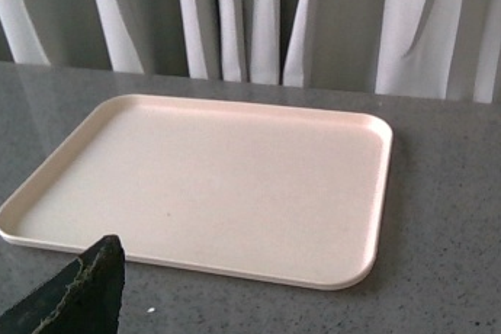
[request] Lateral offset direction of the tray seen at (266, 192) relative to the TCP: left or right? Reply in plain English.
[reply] Confirmed: left.
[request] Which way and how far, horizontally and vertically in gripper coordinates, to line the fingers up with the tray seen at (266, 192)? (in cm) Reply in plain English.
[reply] It's 5.3 centimetres to the left and 23.0 centimetres down.
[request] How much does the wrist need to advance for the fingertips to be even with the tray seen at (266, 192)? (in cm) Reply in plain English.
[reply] I'd say 32.8 centimetres.
